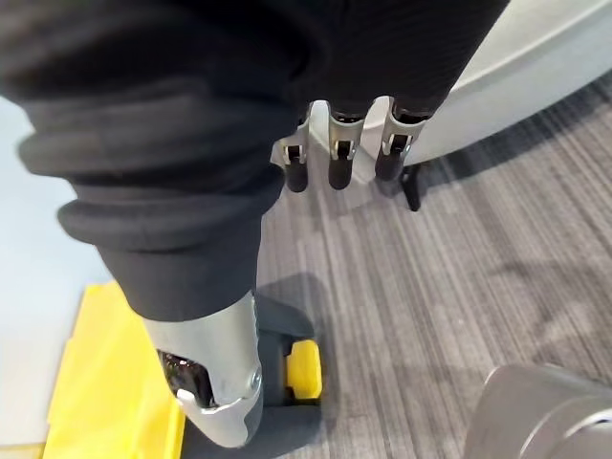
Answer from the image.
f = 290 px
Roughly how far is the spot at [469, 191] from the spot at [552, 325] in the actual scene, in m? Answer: 0.294 m
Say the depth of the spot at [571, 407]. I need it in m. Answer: 0.186 m
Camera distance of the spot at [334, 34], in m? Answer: 0.049 m
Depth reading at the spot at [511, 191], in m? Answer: 0.574 m
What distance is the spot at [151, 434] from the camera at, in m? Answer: 0.320 m
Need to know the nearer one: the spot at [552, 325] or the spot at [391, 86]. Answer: The spot at [391, 86]
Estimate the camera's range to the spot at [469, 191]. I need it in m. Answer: 0.626 m
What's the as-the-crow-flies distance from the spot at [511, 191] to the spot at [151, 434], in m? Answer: 0.708 m
